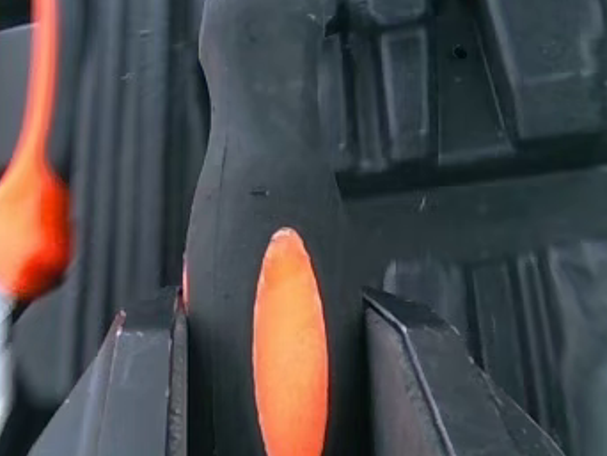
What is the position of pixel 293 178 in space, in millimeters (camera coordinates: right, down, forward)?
(-1, -6, 88)

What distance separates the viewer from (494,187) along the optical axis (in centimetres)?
14.2

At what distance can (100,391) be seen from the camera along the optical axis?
0.066m

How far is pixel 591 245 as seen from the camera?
5.04 inches

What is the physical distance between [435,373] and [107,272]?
0.277ft

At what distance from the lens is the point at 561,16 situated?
5.55 inches

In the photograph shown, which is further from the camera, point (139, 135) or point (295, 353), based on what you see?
point (139, 135)

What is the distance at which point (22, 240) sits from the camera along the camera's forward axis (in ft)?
0.474

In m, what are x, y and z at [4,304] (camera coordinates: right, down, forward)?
(-0.064, 0.016, 0.142)

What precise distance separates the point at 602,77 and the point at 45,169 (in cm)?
11.3

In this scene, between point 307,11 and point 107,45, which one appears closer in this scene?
point 307,11

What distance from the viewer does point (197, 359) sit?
0.257 feet

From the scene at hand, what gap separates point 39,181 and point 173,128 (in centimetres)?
3.2

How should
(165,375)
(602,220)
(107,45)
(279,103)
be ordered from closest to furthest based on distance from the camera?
(165,375), (279,103), (602,220), (107,45)

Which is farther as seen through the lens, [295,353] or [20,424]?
[20,424]

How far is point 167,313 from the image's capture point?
7.9 cm

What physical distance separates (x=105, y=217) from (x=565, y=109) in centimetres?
9.0

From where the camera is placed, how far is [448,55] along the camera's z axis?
0.481 ft

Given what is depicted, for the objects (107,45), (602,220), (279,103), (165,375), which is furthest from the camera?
(107,45)

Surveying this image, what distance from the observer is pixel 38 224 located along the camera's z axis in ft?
0.477

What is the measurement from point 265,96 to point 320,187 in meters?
0.015

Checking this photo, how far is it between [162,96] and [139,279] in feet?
0.135

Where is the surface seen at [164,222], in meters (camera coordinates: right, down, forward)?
(-0.028, -0.001, 0.140)
